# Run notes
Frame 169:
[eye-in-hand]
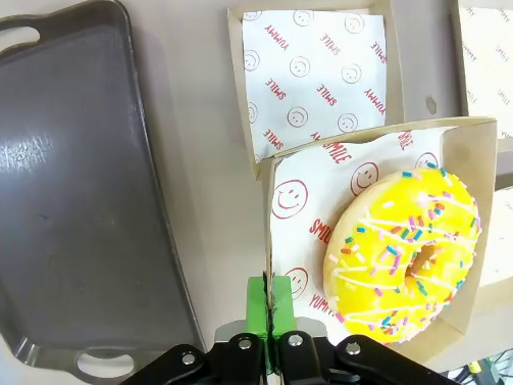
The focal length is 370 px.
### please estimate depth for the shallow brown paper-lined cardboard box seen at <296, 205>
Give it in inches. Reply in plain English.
From the viewpoint of this photo, the shallow brown paper-lined cardboard box seen at <296, 205> is 5 inches away.

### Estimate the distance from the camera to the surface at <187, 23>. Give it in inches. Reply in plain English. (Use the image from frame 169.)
The distance between the lens and the surface at <187, 23> is 11 inches.

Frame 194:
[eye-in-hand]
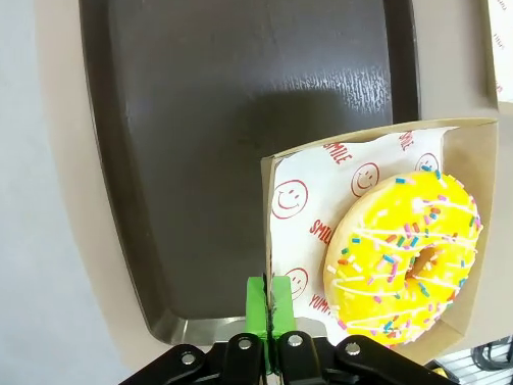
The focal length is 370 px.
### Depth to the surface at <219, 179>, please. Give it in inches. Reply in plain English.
The distance between the lens and the surface at <219, 179> is 13 inches.

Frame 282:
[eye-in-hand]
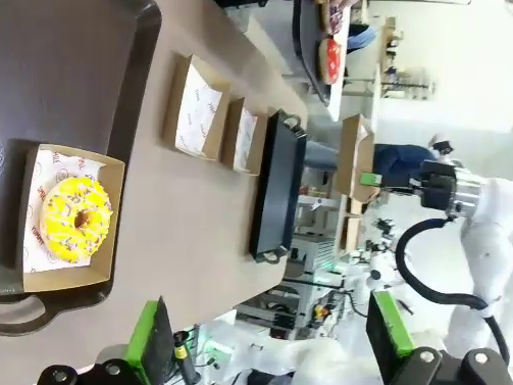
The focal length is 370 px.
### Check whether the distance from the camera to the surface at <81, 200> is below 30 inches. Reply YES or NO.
YES

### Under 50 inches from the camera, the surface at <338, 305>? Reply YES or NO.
NO

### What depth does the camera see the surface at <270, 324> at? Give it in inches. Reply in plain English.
In this image, the depth of the surface at <270, 324> is roughly 103 inches.

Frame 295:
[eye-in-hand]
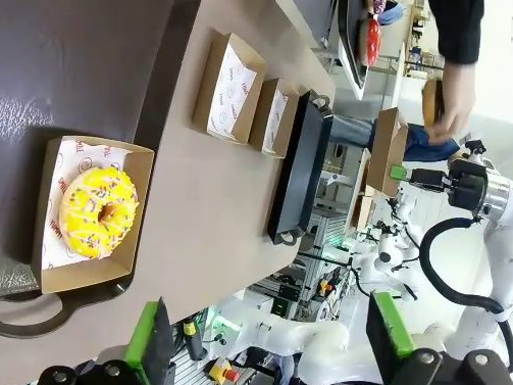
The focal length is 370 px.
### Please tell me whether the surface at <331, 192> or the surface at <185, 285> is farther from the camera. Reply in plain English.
Comparing the surface at <185, 285> and the surface at <331, 192>, the more distant object is the surface at <331, 192>.

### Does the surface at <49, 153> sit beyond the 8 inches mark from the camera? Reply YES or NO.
YES

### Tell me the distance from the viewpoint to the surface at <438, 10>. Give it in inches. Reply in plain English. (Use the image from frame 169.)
The distance between the lens and the surface at <438, 10> is 11 inches.

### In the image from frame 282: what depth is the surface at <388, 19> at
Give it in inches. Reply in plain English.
Along the camera's viewing axis, the surface at <388, 19> is 184 inches out.

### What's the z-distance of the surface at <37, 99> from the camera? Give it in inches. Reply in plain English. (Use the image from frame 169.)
The estimated depth of the surface at <37, 99> from the camera is 12 inches.

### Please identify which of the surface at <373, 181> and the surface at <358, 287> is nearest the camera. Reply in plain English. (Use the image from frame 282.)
Comparing the surface at <373, 181> and the surface at <358, 287>, the smaller distance from the camera belongs to the surface at <373, 181>.

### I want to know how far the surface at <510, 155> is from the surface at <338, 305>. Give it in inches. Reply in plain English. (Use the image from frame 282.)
In the real scene, the surface at <510, 155> and the surface at <338, 305> are separated by 109 inches, point to point.

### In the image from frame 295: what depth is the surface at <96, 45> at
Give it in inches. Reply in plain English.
Relative to the camera, the surface at <96, 45> sits at a depth of 12 inches.

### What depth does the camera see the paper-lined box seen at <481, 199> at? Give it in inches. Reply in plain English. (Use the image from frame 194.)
Relative to the camera, the paper-lined box seen at <481, 199> sits at a depth of 6 inches.

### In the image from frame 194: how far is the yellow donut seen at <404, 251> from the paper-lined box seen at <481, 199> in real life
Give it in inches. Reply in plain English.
The paper-lined box seen at <481, 199> and the yellow donut seen at <404, 251> are 2 inches apart.

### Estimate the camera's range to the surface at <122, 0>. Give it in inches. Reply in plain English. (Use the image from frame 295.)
The z-distance from the camera to the surface at <122, 0> is 13 inches.

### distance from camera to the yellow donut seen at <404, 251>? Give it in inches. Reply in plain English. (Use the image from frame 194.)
The yellow donut seen at <404, 251> is at a depth of 6 inches.

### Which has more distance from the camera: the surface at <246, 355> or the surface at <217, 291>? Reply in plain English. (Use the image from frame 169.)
Checking the surface at <217, 291> against the surface at <246, 355>, the farther from the camera turns out to be the surface at <217, 291>.

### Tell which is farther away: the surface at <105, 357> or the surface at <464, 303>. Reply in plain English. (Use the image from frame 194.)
Between the surface at <105, 357> and the surface at <464, 303>, the one lying at greater depth is the surface at <105, 357>.

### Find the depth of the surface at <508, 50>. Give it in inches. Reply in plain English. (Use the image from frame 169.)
The distance between the lens and the surface at <508, 50> is 11 inches.

